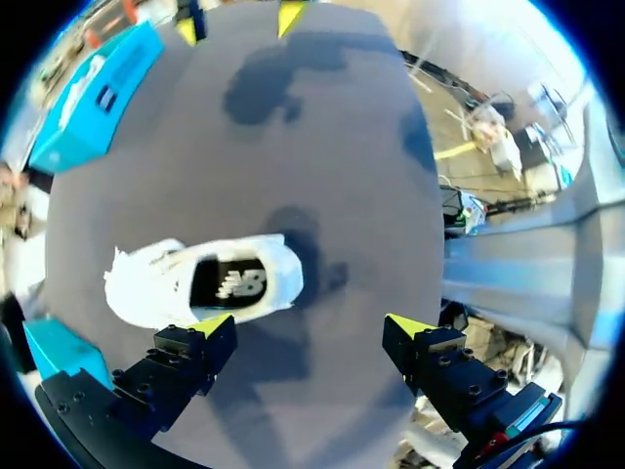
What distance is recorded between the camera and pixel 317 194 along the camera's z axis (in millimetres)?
274

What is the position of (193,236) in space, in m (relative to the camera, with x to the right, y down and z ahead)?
(-0.159, -0.003, 0.249)

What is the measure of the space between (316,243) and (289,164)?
0.380ft

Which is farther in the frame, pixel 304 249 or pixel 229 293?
pixel 304 249

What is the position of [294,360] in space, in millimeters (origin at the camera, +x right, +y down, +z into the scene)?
(-23, 168, 253)

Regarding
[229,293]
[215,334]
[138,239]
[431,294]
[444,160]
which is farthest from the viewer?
[444,160]

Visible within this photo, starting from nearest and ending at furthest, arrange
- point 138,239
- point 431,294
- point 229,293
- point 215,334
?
point 215,334, point 229,293, point 138,239, point 431,294

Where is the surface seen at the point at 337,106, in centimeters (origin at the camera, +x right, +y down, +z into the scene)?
(4.4, -22.2, 29.2)

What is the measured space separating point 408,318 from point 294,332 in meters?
0.174

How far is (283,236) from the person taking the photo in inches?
10.33

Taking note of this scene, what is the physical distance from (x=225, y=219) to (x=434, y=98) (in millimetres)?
1987

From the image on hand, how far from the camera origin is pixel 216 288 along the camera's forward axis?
0.671 ft

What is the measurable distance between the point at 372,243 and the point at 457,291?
0.514 meters

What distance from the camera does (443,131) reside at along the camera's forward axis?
123.5cm

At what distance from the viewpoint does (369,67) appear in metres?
0.313

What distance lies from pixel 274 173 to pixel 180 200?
14.4 cm

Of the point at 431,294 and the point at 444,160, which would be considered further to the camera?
the point at 444,160

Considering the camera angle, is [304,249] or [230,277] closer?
[230,277]

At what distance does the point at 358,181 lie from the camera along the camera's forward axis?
0.930ft

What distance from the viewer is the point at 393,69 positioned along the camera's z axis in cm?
32.2

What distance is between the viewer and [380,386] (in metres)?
0.264

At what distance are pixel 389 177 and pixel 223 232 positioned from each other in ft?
0.829

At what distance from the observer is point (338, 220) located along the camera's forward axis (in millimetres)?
275
